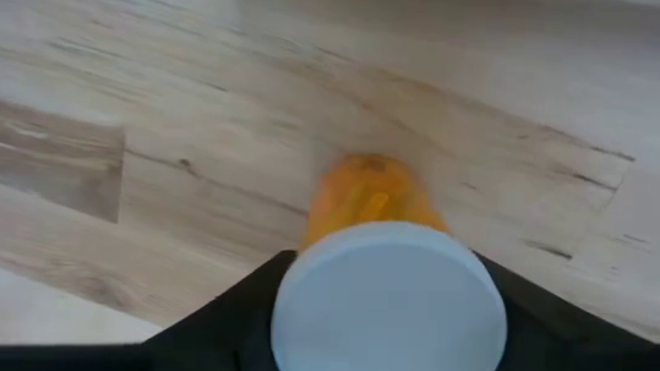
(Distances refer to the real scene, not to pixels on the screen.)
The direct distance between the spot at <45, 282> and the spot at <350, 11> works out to 17.4 centimetres.
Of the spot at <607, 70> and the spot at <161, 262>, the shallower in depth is the spot at <607, 70>.
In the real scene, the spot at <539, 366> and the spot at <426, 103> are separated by 8.2 centimetres, point to point.
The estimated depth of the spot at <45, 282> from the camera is 17.7 centimetres.
